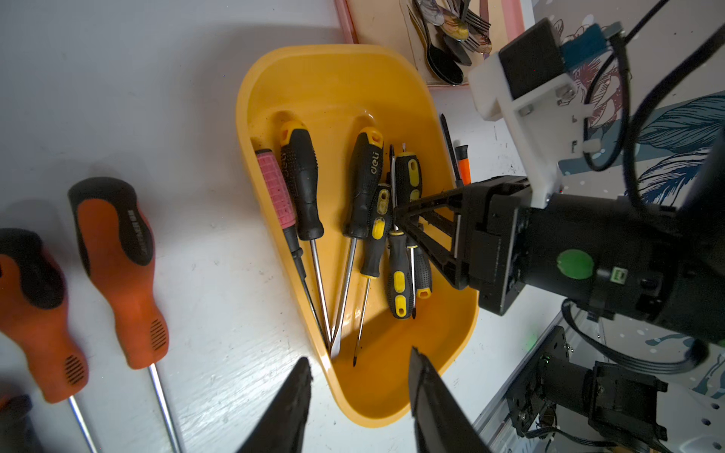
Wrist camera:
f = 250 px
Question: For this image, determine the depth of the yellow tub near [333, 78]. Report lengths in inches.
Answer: 7.7 inches

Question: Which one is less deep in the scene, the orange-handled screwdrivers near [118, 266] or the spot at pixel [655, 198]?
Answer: The orange-handled screwdrivers near [118, 266]

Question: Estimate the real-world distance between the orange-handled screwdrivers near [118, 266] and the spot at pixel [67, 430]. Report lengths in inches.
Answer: 3.6 inches

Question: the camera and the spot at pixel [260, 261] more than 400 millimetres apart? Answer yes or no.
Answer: No

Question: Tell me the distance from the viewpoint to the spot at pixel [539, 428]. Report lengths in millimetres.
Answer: 387 millimetres

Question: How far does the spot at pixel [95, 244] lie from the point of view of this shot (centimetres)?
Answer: 12.7 centimetres

